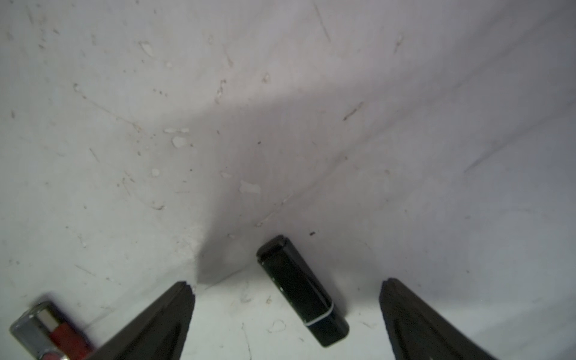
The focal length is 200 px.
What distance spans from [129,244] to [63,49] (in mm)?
84

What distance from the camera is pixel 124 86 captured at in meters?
0.085

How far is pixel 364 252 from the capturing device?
3.78 inches

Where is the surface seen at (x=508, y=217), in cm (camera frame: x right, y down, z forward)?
(9.9, 1.7, 8.9)

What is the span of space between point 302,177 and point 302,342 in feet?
0.284

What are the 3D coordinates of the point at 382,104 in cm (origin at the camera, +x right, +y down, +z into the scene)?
(4.0, -2.7, 8.1)

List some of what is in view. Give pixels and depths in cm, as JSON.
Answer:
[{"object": "white marble counter", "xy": [124, 124], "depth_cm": 8.9}, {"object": "black capped flash drive", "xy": [302, 289], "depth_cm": 9.2}]

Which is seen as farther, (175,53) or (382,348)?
(382,348)

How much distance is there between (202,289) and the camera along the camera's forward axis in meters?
0.105

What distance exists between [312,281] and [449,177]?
73mm

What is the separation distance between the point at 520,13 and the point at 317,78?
0.075 metres

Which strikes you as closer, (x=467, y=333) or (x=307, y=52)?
(x=307, y=52)

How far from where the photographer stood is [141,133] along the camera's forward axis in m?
0.089

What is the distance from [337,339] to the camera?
0.321ft

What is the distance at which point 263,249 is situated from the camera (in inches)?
3.67

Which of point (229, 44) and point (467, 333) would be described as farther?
point (467, 333)

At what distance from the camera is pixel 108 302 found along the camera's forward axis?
0.111m

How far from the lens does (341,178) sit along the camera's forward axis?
0.089m
